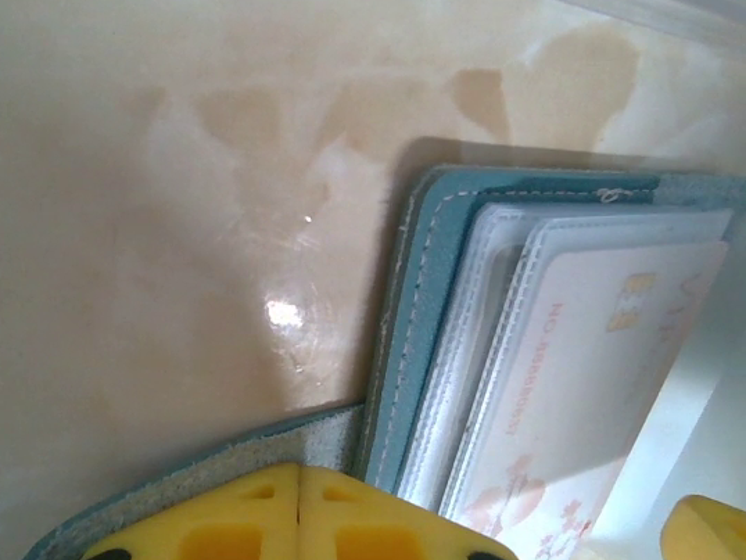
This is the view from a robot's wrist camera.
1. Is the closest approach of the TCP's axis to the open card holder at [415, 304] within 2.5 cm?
No
